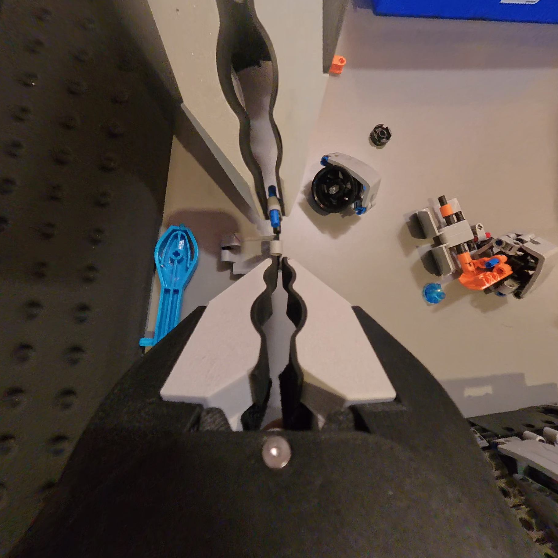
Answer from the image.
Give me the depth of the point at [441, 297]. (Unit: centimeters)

18.9

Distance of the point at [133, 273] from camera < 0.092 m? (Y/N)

N

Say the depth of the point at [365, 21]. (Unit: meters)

0.215

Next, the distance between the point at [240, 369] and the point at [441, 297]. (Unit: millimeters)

182

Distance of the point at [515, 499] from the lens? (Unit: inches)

4.8

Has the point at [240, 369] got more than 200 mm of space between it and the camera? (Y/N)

N

